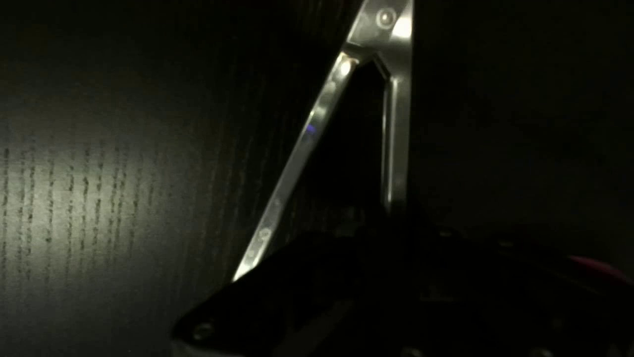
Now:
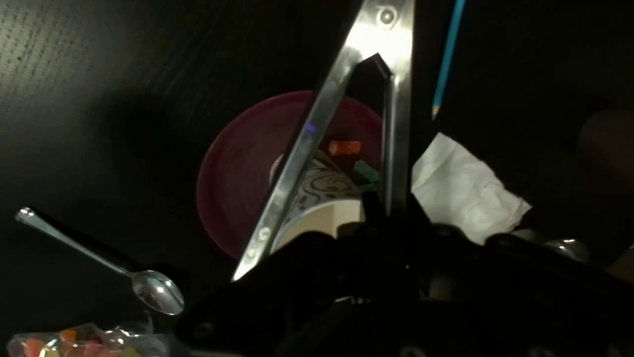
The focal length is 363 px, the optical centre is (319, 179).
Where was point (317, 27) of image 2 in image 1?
[469, 177]
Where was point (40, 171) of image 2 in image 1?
out of view
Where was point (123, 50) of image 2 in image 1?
hidden
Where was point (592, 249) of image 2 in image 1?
out of view
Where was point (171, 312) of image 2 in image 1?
out of view
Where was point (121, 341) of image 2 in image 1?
out of view
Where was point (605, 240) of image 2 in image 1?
out of view
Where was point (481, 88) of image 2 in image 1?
out of view
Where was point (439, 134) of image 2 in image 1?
out of view
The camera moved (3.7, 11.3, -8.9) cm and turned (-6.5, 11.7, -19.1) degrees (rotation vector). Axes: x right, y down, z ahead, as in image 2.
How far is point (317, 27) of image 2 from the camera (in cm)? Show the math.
Match in image 1: (469, 177)
Lens distortion: small
Corrected for the turn = (469, 177) rotated by (6.5, -11.7, 19.1) degrees = (389, 172)
Parallax in y = 172 - 27 = 145 px
Pixels from centre = 172 - 179 = -7 px
Depth = (focal length * move down - pixels from centre * move ahead) / parallax = (363 * 11.3 - (-7) * (-8.9)) / 145 = (4101.9 - 62.3) / 145 = 4039.6 / 145 = 27.9 cm
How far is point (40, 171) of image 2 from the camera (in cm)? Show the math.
Match in image 1: out of view, so can't triangulate
Depth by eye ≈ 28.2 cm
